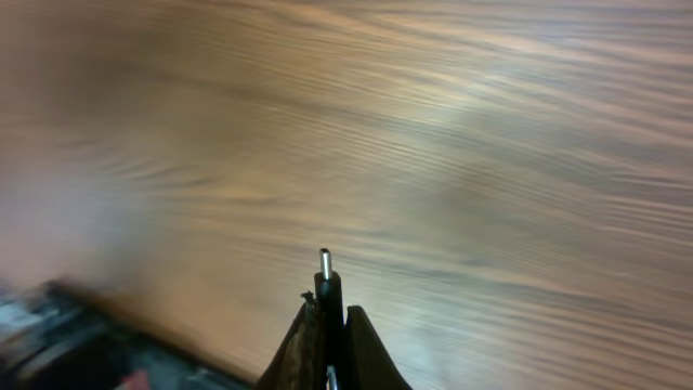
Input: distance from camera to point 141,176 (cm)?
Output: About 38 cm.
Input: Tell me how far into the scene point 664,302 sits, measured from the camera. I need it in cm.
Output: About 23 cm.
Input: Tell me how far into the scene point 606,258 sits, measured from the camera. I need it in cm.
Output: About 24 cm.
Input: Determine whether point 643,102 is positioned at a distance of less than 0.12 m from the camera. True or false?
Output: False.
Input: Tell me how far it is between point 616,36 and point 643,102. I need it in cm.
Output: About 4 cm.
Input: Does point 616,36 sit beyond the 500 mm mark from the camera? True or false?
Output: False.
